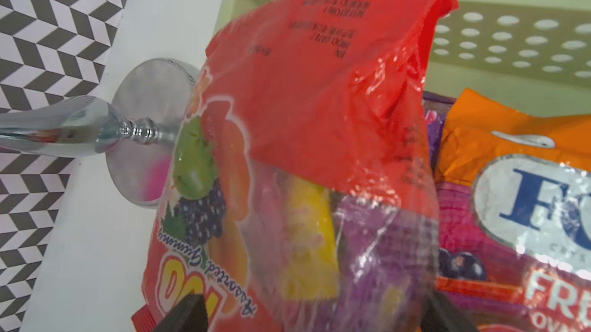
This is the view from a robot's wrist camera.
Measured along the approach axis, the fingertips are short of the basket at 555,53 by 9.2 cm.
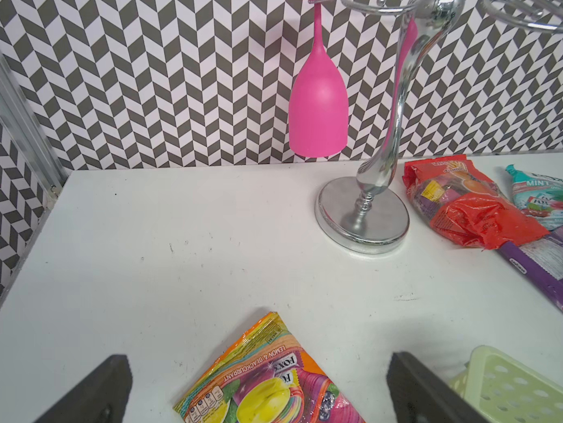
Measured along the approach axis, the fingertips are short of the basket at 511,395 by 8.7 cm.
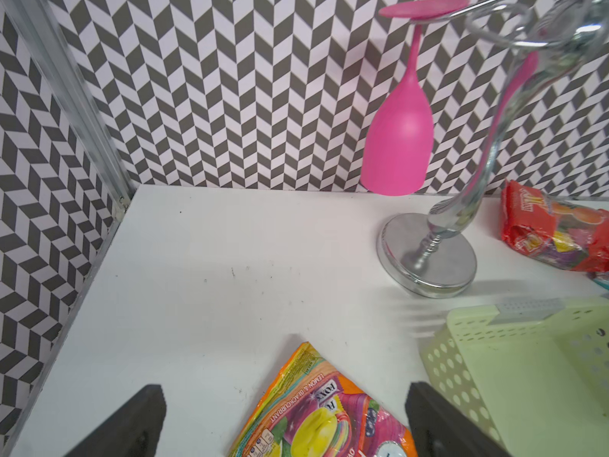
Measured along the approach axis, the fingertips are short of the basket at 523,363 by 16.5 cm.
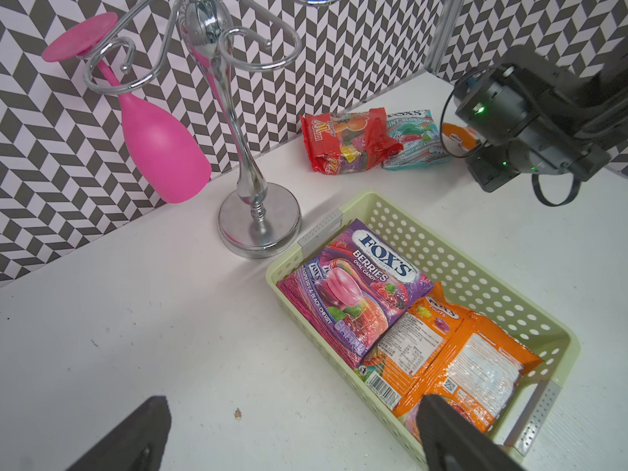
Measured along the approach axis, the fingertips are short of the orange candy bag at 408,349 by 16.1 cm.
